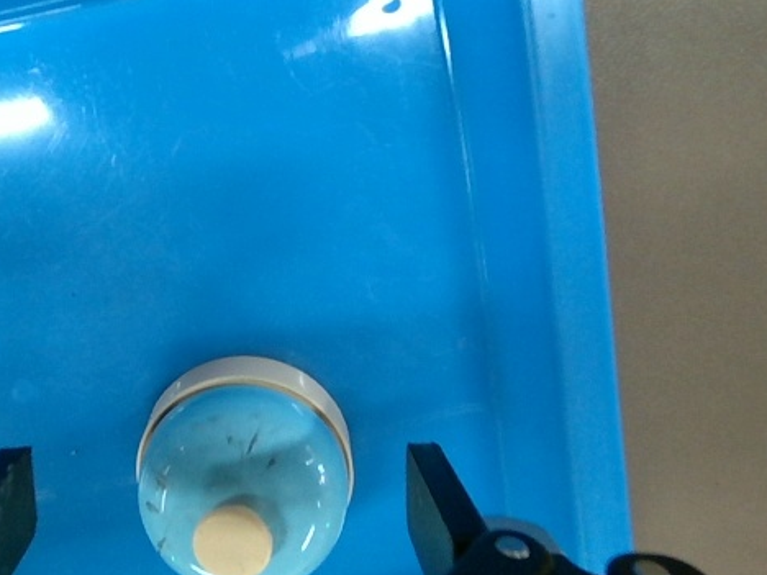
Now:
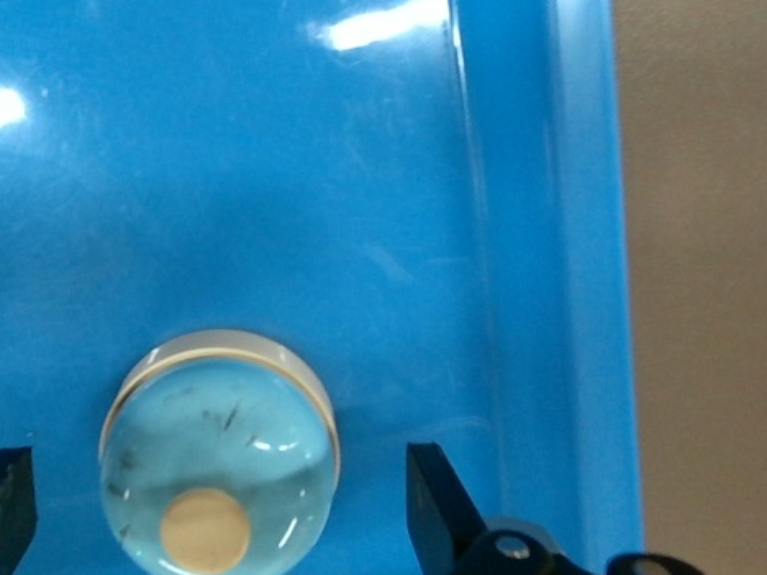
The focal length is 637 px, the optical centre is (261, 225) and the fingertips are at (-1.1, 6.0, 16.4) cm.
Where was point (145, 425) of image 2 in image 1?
[176, 448]
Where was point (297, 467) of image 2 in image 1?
[313, 482]
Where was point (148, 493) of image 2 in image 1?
[180, 509]
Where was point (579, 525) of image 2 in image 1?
[573, 522]
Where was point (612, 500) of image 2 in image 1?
[602, 495]
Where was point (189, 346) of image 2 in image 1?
[213, 373]
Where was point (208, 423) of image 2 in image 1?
[232, 447]
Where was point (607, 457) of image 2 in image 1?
[595, 449]
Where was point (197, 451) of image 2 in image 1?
[223, 471]
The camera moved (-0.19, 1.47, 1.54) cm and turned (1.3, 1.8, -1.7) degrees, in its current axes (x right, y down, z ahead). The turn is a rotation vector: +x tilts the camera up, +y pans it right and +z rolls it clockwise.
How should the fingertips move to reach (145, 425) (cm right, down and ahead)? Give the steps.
Same point in image 1: (176, 448)
Lens distortion: small
Corrected for the turn = (176, 448) rotated by (-1.3, -1.8, 1.7) degrees = (148, 463)
Parallax in y = 463 - 425 = 38 px
Pixels from centre = 463 - 225 = 238 px
Depth = (focal length * move down - pixels from centre * move ahead) / parallax = (637 * 1.47 - 238 * 1.54) / 38 = (936.39 - 366.52) / 38 = 569.87 / 38 = 15.0 cm
Right of the camera = (x - centre x) * depth / focal length = (145 - 261) * 15.0 / 637 = -2.7 cm
Down from the camera = (y - centre y) * depth / focal length = (425 - 225) * 15.0 / 637 = 4.7 cm
Offset = (right, down, depth) - fingertips = (-2.7, 4.7, 15.0) - (-1.1, 6.0, 16.4) = (-1.6, -1.3, -1.4) cm
If I closed now, would that point be between the fingertips? maybe
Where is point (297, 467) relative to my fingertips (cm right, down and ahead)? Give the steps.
Same point in image 1: (313, 482)
Lens distortion: small
Corrected for the turn = (313, 482) rotated by (-1.3, -1.8, 1.7) degrees = (285, 500)
Parallax in y = 500 - 467 = 33 px
Pixels from centre = 500 - 225 = 275 px
Depth = (focal length * move down - pixels from centre * move ahead) / parallax = (637 * 1.47 - 275 * 1.54) / 33 = (936.39 - 423.5) / 33 = 512.89 / 33 = 15.5 cm
Right of the camera = (x - centre x) * depth / focal length = (297 - 261) * 15.5 / 637 = 0.9 cm
Down from the camera = (y - centre y) * depth / focal length = (467 - 225) * 15.5 / 637 = 5.9 cm
Offset = (right, down, depth) - fingertips = (0.9, 5.9, 15.5) - (-1.1, 6.0, 16.4) = (2.0, -0.1, -0.9) cm
If I closed now, would that point be between the fingertips? yes
